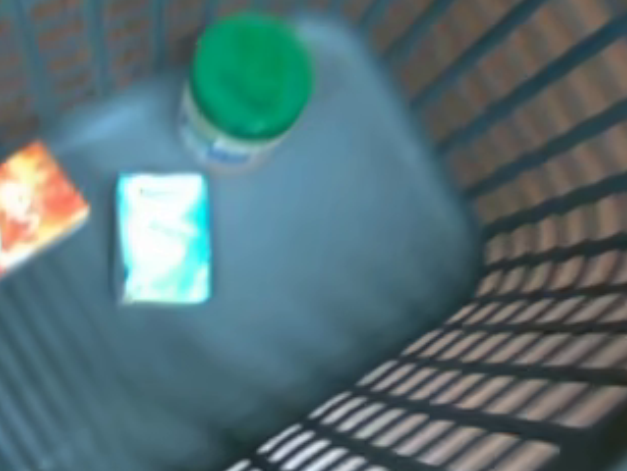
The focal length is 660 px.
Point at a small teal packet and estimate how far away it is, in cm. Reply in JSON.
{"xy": [165, 243], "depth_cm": 38.5}
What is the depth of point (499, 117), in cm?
38.6
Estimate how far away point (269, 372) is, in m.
0.415
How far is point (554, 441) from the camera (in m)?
0.225
